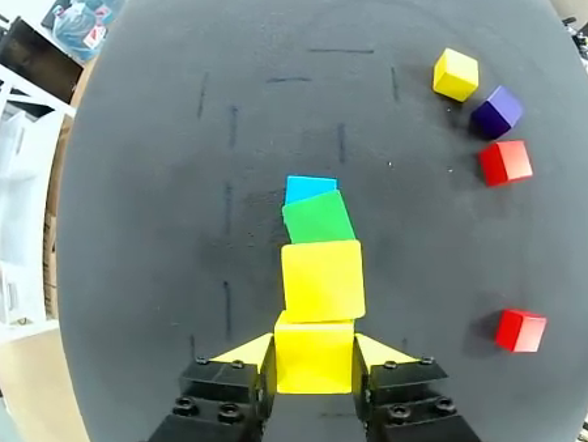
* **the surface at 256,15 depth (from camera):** 220 mm.
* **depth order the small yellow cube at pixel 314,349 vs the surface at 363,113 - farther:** The surface at 363,113.
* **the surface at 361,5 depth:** 211 mm.
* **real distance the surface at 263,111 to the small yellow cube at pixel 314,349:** 177 mm.
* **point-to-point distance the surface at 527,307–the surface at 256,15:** 376 mm.
